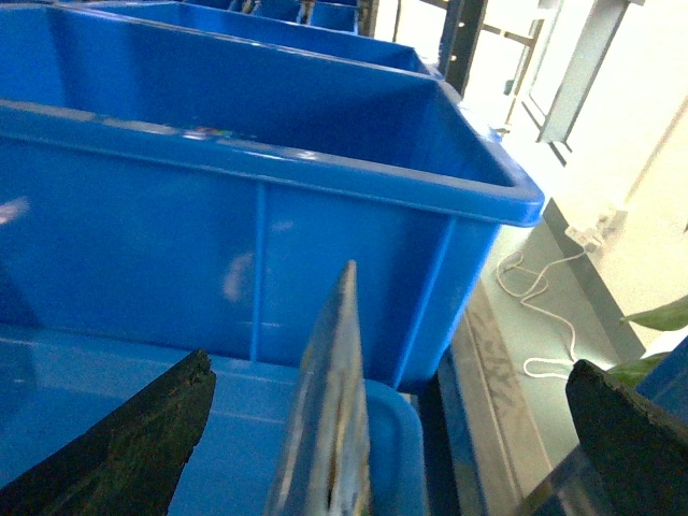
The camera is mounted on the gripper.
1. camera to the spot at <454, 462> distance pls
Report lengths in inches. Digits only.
10.6
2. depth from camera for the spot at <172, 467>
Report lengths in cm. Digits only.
8.4
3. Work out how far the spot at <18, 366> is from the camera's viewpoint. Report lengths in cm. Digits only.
26.8
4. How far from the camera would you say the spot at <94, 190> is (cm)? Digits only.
20.4
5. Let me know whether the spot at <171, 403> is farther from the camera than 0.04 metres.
yep
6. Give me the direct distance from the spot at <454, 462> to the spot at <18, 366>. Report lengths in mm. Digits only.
282
